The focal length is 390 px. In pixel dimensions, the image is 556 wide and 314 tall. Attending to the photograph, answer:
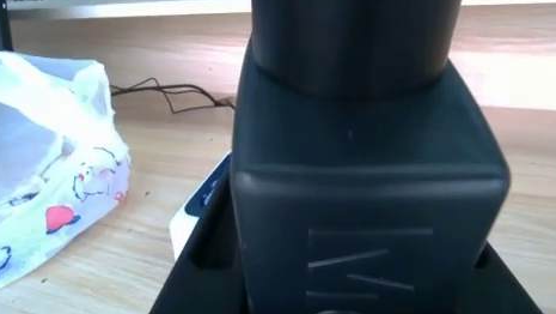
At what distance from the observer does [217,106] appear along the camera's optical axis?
660 mm

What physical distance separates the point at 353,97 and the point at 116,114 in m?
0.683

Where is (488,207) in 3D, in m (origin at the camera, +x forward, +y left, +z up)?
(0.051, -0.029, -0.007)

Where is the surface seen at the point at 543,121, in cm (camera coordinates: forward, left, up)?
(48.0, -33.8, 4.5)

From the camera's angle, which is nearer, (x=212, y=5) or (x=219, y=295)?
(x=219, y=295)

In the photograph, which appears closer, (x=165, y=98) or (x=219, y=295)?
(x=219, y=295)

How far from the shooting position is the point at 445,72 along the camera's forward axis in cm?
6.9

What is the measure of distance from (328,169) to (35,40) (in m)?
0.968

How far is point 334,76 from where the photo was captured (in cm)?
5.9

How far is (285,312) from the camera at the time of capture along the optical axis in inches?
2.63

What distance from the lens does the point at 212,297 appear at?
0.073m

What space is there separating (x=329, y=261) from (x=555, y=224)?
1.163 ft

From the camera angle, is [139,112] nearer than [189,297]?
No

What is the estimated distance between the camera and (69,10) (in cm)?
65.3

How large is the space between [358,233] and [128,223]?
383mm

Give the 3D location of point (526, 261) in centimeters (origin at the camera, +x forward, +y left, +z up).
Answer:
(29.2, -19.4, -8.2)

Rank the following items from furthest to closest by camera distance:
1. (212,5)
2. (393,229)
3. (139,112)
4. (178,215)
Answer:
(139,112)
(212,5)
(178,215)
(393,229)

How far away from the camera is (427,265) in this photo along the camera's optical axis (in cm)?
5.8

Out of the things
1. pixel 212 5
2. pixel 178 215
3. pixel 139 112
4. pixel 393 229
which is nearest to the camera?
pixel 393 229

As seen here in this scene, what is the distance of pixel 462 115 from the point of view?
2.33 inches

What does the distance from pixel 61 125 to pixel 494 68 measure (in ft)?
1.773

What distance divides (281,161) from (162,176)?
44.3 cm

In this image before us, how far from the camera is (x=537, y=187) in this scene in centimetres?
36.9
